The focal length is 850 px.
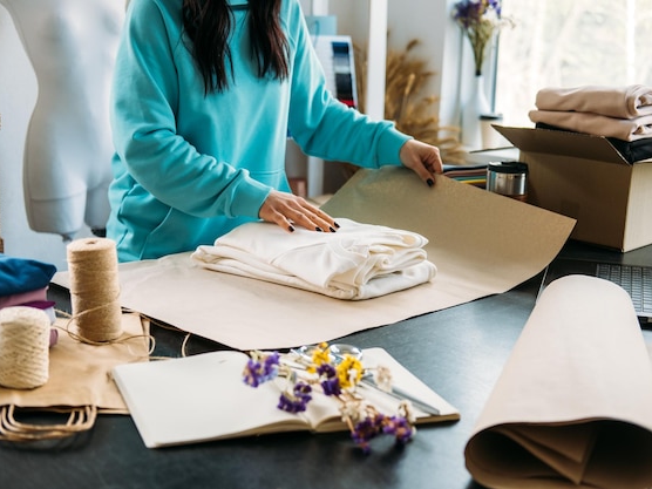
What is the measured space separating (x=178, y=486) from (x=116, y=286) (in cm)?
42

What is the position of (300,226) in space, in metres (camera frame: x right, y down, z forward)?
(-0.05, -0.03, 1.56)

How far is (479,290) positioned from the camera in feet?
5.03

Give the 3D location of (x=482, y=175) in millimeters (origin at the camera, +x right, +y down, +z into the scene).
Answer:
(370, -163, 2008)

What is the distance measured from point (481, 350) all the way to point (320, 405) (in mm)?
343

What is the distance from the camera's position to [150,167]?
1.59 metres

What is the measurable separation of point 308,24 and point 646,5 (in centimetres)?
101

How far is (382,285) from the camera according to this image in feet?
4.80

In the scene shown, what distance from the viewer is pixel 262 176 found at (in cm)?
188

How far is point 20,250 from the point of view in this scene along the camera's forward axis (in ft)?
7.84

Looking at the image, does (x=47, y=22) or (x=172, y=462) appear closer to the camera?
(x=172, y=462)

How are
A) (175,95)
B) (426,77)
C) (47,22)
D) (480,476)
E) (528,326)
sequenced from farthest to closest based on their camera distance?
(426,77) → (47,22) → (175,95) → (528,326) → (480,476)

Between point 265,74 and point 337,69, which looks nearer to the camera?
point 265,74

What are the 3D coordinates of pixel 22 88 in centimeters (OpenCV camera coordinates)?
(-82, -42, 229)

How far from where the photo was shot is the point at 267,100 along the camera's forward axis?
180 centimetres

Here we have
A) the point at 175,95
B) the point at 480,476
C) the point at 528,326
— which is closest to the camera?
the point at 480,476

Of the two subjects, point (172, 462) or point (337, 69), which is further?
point (337, 69)

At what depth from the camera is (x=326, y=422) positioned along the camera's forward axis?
37.6 inches

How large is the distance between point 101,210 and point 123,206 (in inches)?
29.0

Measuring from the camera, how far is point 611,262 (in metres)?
1.72

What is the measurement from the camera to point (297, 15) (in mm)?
1898

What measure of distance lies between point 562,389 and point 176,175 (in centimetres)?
92

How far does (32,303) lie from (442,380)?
56 centimetres
